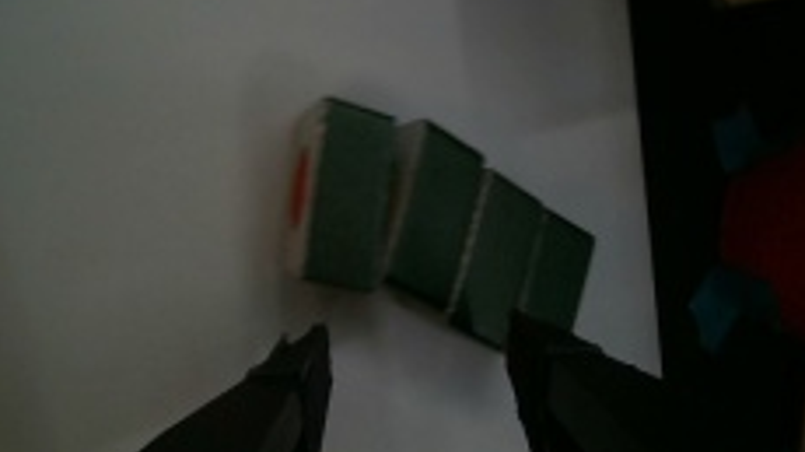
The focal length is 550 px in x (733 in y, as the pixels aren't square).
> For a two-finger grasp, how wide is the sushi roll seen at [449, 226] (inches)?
0.9 inches
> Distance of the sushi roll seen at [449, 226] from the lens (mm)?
158 millimeters
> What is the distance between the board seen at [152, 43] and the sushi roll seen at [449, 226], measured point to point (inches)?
3.7 inches
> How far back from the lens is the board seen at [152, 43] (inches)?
6.1 inches
